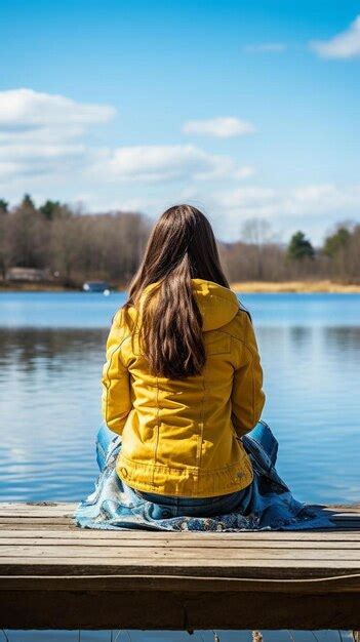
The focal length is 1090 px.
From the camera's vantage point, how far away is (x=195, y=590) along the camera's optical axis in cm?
352

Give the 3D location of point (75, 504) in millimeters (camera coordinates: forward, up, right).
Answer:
(4699, -789, -451)

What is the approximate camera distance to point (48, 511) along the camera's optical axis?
14.7ft

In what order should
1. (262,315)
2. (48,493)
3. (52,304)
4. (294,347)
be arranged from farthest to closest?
(52,304), (262,315), (294,347), (48,493)

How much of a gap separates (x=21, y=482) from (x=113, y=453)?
559cm

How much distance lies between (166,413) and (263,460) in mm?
596

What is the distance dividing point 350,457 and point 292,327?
79.2 ft

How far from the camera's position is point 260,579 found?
349cm

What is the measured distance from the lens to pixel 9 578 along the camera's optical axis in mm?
3527

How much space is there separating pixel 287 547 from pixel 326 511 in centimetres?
81

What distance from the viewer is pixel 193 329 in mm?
3908

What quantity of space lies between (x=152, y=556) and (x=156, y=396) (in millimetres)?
623

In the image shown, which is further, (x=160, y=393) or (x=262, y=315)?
(x=262, y=315)

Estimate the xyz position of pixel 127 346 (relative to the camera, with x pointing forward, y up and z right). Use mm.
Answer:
(4047, -93, -194)

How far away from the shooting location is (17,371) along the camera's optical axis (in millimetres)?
19828

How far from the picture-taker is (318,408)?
48.7 feet

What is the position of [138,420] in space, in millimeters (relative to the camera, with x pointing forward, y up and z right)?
(4012, -368, -151)

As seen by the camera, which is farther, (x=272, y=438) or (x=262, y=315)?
(x=262, y=315)

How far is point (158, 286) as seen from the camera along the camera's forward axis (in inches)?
158

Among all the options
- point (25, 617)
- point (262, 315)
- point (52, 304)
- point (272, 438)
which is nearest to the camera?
point (25, 617)

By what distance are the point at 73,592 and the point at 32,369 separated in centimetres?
1676

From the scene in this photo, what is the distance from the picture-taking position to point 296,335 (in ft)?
99.9
